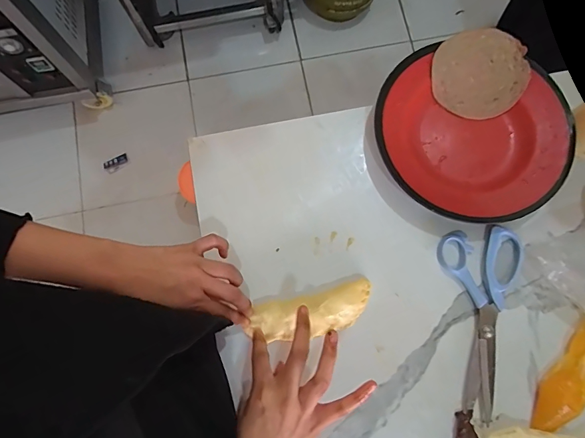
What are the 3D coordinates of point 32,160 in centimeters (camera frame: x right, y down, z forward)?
(-91.4, -20.7, 139.9)

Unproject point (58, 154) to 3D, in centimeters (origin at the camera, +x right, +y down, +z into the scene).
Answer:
(-81.9, -22.7, 139.3)

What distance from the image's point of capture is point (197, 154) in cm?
45.9

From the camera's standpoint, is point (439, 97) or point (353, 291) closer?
point (353, 291)

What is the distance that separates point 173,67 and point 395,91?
1206 millimetres

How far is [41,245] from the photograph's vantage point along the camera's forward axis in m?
0.34

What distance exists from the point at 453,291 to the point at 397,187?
127mm

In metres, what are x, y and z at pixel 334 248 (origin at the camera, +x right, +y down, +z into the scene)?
(0.047, 0.033, 0.439)

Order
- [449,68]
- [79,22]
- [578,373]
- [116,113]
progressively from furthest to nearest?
1. [116,113]
2. [79,22]
3. [449,68]
4. [578,373]

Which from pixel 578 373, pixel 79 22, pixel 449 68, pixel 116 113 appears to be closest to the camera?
pixel 578 373

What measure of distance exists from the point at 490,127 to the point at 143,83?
1.29 metres

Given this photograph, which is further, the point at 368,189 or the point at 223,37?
the point at 223,37

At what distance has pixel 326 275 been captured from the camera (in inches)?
16.99

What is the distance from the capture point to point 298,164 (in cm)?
46.4

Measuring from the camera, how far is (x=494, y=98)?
46.4 centimetres

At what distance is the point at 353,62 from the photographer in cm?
140.3

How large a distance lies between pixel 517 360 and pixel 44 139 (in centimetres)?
155.4

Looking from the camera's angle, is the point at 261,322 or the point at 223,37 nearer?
the point at 261,322

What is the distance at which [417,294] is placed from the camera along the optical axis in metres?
0.43

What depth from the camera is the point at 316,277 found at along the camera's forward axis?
17.02 inches

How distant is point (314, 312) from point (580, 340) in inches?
10.76

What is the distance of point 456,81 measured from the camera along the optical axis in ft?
1.53

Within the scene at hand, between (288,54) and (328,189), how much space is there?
1.13 m
